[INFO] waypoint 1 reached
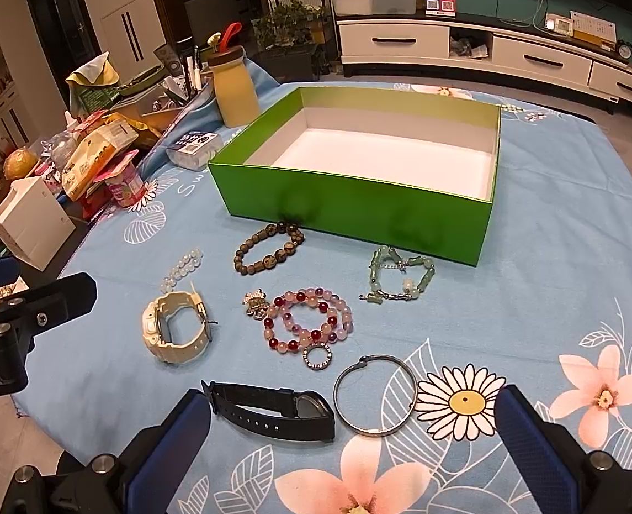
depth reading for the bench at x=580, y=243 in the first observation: 0.276 meters
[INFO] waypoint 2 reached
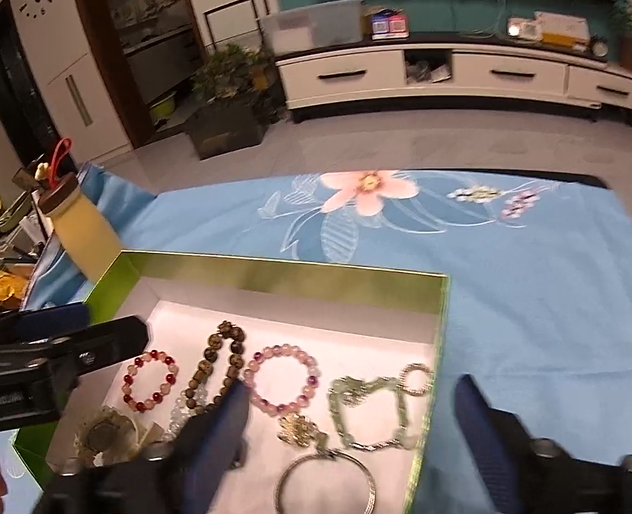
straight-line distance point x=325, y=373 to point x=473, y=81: 1.670 meters
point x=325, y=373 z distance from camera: 0.228 meters
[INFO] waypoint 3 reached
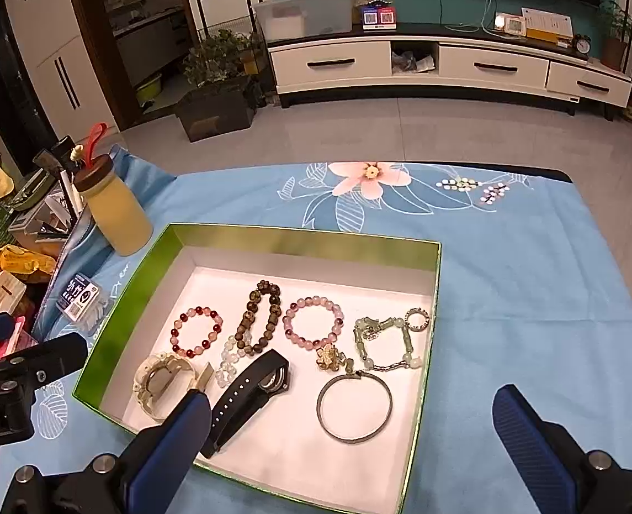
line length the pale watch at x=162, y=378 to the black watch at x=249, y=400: 0.094 meters
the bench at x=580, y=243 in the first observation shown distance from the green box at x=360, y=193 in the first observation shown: 0.239 meters
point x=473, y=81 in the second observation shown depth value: 1.379 meters
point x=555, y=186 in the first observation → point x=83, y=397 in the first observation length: 0.580 meters
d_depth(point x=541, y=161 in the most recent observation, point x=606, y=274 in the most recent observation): 0.905 meters
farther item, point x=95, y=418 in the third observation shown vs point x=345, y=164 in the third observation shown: point x=345, y=164 in the third observation shown
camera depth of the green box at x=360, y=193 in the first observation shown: 0.280 meters
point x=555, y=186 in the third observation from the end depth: 0.337 meters
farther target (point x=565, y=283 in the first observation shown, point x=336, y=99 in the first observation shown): point x=336, y=99 in the first observation shown
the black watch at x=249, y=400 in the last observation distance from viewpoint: 0.256 meters
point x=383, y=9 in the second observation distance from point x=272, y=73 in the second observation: 0.688 meters
